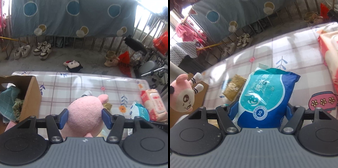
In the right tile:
(1) Give me the depth of the gold packet at (234, 89). No need to be exact. Don't use digits.
Solution: Twenty-four centimetres
(2) Depth reading at the surface at (181, 51)? No need to be exact. Don't use digits.
Solution: Ninety-six centimetres
(3) Going by depth from the camera, is the surface at (277, 151) the nearer one relative to the surface at (330, 69)? Reply YES or NO.
Solution: YES
(4) What distance separates the surface at (245, 12) from the camera? No need to be exact. Don't use digits.
Solution: One hundred twelve centimetres
(5) What is the Euclidean distance between the gold packet at (234, 89) and the surface at (277, 151)? No need to be exact. Don't use digits.
Solution: Twenty-one centimetres
(6) What's the distance from my viewpoint to the surface at (245, 28)? No need to be exact. Don't use digits.
Solution: One hundred thirty-eight centimetres
